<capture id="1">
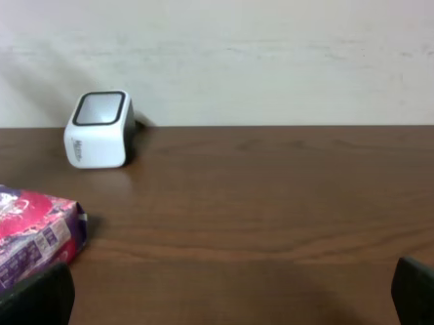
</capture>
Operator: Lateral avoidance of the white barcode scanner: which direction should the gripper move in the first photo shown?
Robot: right
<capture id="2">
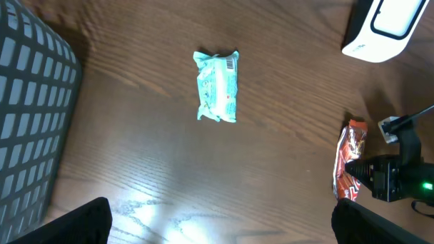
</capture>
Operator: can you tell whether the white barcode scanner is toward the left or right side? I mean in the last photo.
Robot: right
